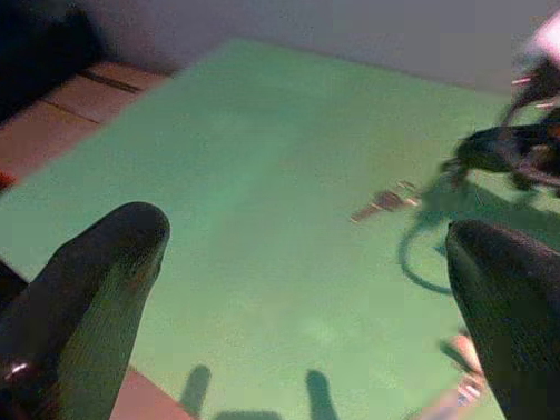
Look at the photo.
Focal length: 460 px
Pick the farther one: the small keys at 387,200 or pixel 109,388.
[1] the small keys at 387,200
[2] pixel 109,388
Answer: 1
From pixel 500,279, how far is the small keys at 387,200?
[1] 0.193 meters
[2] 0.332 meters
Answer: 2
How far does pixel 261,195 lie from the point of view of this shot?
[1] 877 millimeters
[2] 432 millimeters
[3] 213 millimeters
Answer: 2
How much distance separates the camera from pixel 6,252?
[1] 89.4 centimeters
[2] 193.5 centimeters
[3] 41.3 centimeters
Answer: 3
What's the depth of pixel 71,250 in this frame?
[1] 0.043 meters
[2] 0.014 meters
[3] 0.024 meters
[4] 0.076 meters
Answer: 4
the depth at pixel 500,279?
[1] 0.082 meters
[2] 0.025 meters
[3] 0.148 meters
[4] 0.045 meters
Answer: 1
